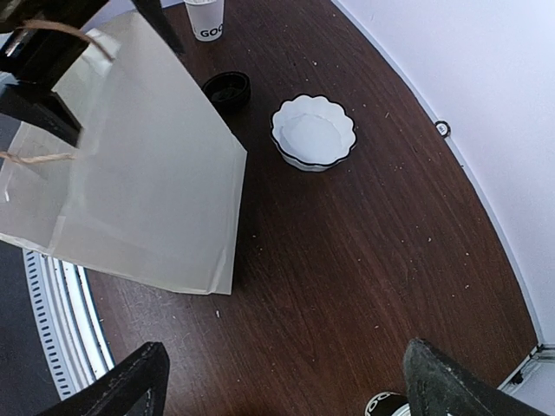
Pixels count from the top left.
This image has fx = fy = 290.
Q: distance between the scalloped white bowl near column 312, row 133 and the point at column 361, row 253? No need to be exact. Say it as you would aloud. Twenty-one centimetres
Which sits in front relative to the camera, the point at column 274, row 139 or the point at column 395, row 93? The point at column 274, row 139
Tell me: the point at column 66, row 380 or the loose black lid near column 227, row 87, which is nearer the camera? The point at column 66, row 380
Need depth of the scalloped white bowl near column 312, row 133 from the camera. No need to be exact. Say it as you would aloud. Forty-nine centimetres
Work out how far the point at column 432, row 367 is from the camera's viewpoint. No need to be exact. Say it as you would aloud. Seven centimetres
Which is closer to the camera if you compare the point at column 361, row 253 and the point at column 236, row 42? The point at column 361, row 253
